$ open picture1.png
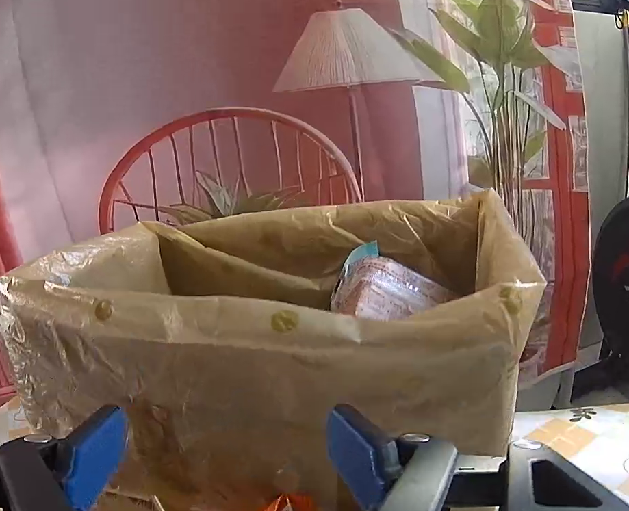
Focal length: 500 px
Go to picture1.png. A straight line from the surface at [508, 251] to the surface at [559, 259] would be 79.6 cm long.
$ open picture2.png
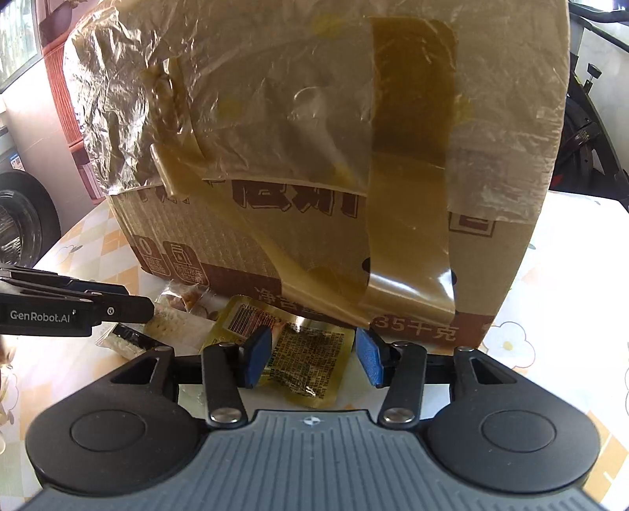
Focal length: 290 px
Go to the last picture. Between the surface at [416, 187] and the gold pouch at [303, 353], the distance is 12.0 cm.
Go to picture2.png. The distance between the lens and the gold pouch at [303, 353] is 17.1 cm.
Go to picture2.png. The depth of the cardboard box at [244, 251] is 16.9 cm.
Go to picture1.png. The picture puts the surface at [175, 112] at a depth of 68.9 cm.
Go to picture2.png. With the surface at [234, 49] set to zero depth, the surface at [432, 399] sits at 4.7 cm.
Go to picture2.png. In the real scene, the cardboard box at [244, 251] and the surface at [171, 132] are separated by 8.0 cm, point to point.
